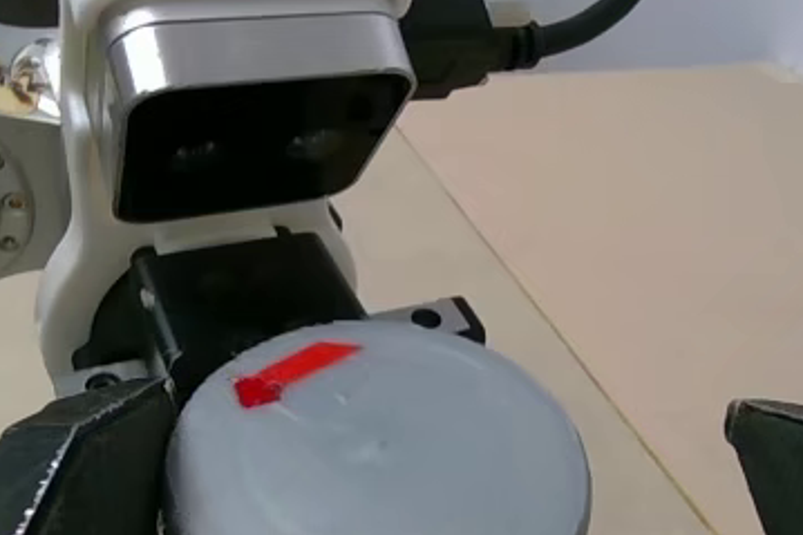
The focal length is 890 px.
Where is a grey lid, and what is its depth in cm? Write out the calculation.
Location: (381, 493)
Edges: (175, 503), (587, 503)
Apparent span = 587 - 175 = 412 px
Real span: about 4.3 cm
Distance from the camera = focal length * real span / apparent span = 890 * 4.3 / 412 = 9.3 cm
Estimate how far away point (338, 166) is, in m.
0.15
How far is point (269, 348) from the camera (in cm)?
11.0
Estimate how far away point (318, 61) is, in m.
0.12
